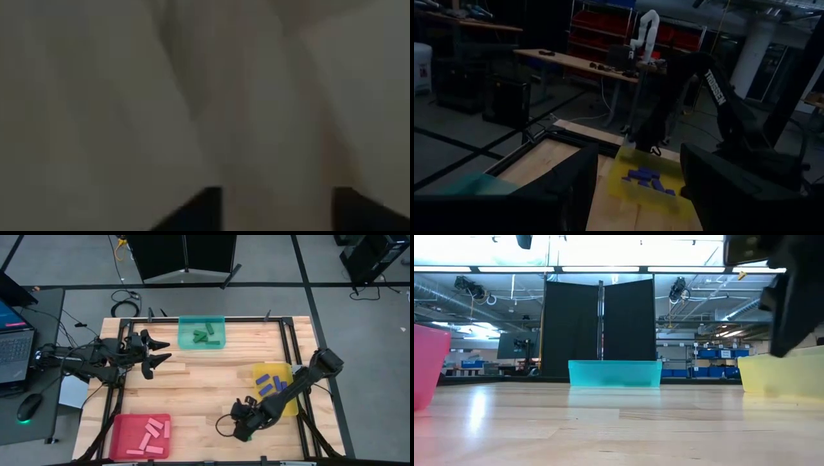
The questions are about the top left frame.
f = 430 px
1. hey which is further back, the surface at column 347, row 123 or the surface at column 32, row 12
The surface at column 32, row 12.
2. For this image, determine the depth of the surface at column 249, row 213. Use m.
0.157 m.
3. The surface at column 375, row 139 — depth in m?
0.150 m.
